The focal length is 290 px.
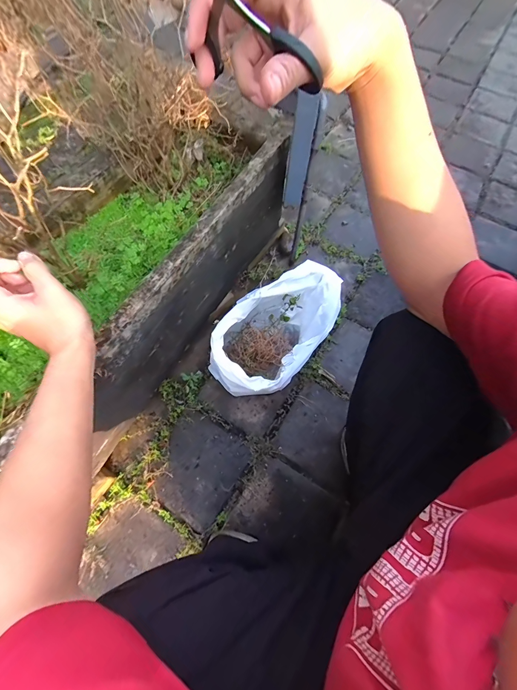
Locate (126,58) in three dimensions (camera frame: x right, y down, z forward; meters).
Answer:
(-0.197, -0.428, 0.433)

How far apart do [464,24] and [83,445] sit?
249.0 centimetres

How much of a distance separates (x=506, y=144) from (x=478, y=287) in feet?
4.82

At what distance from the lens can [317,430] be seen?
0.69 metres

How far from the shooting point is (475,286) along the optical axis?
272 millimetres

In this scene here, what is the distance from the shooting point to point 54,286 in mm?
300

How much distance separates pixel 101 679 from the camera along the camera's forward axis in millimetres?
150

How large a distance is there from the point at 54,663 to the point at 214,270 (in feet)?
1.94

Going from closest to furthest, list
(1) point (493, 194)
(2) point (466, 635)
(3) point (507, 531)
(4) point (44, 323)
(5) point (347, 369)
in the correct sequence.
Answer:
1. (2) point (466, 635)
2. (3) point (507, 531)
3. (4) point (44, 323)
4. (5) point (347, 369)
5. (1) point (493, 194)

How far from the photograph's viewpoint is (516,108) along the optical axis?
52.06 inches

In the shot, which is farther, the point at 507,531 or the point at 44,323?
the point at 44,323

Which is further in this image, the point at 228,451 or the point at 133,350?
the point at 228,451

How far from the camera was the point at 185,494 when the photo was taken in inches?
24.44

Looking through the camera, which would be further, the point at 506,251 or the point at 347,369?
the point at 506,251

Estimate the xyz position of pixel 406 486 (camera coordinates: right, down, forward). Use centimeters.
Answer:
(19.1, 18.1, 37.2)

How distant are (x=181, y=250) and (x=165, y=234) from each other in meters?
0.11

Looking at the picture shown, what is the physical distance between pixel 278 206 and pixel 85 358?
0.65m

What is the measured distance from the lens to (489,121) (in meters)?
1.27

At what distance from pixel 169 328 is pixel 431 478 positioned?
490 mm

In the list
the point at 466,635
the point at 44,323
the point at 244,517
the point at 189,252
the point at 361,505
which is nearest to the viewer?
the point at 466,635

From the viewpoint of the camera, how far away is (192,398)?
0.70m

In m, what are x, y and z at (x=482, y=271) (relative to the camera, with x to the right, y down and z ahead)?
(0.219, -0.072, 0.284)

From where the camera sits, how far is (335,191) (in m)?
1.05
